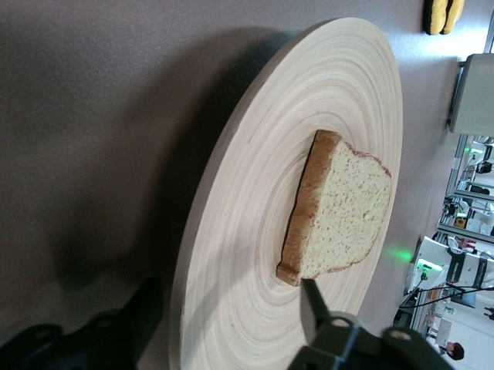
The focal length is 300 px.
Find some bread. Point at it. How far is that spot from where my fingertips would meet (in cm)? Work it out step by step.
Where the fingertips would meet: at (230, 301), depth ~ 16.4 cm
Bread: at (343, 194), depth ~ 24.5 cm
Ahead = object depth - fingertip depth = 24.5 - 16.4 = 8.1 cm
Right of the fingertips ~ 8.8 cm
Down from the fingertips ~ -5.7 cm
Distance = sqrt(ahead**2 + right**2 + down**2) = sqrt(8.1**2 + 8.8**2 + (-5.7)**2) = 13.2 cm
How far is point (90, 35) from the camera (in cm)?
10.9
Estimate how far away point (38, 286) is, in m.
0.114
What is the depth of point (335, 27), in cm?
16.4
